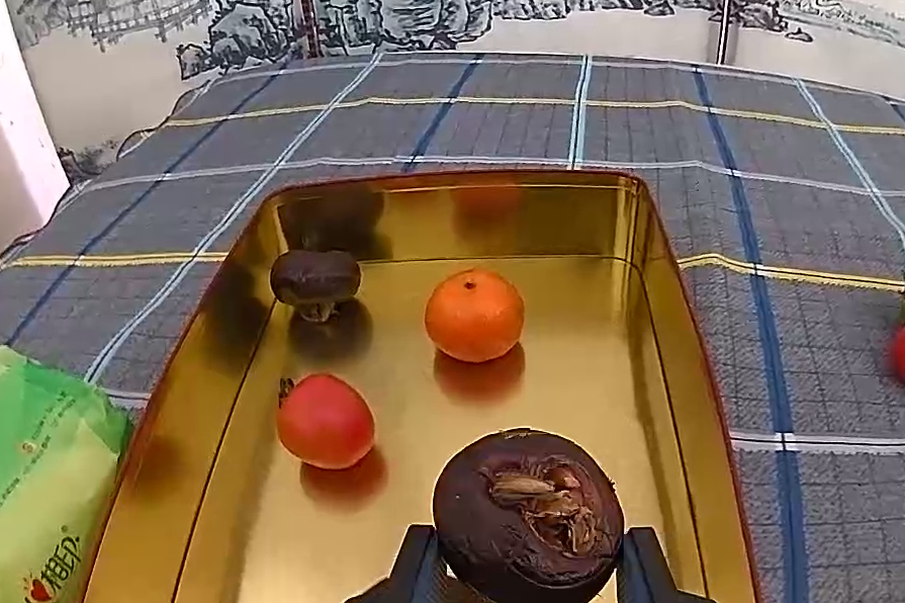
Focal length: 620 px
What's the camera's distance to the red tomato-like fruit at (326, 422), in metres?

0.200 m.

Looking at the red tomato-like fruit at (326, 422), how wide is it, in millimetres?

35 mm.

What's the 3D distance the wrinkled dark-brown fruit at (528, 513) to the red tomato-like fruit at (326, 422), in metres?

0.115 m.

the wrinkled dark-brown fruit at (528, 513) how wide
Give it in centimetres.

3.7 cm.

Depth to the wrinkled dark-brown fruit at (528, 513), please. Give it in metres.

0.109 m.

